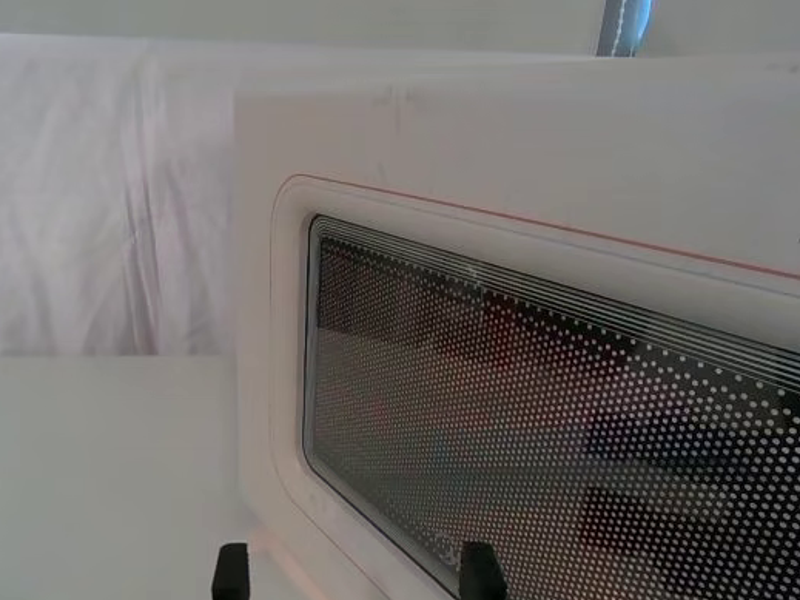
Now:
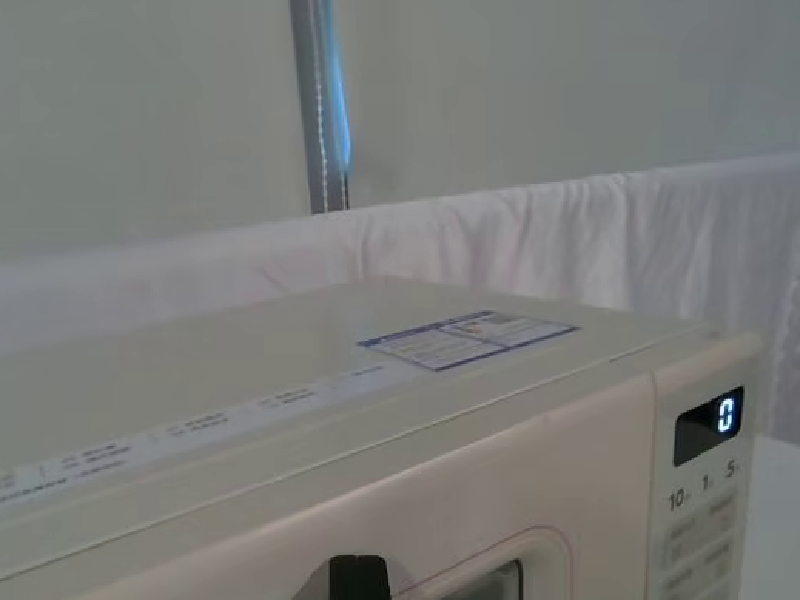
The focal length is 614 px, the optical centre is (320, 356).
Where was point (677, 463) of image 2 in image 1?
out of view
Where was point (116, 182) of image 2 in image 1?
[436, 23]
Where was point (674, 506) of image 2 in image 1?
out of view
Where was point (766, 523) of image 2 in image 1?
out of view
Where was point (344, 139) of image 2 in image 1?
[644, 14]
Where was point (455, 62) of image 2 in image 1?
out of view
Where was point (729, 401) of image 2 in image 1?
out of view
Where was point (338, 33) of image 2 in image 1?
out of view
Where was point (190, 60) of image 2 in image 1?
out of view
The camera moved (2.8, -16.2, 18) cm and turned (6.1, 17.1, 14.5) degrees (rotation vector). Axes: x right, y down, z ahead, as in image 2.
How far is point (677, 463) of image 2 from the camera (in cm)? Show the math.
Same point in image 1: out of view, so can't triangulate
Estimated depth ≈ 25.6 cm
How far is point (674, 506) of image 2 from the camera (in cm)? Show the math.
Same point in image 1: out of view, so can't triangulate
Estimated depth ≈ 26.1 cm
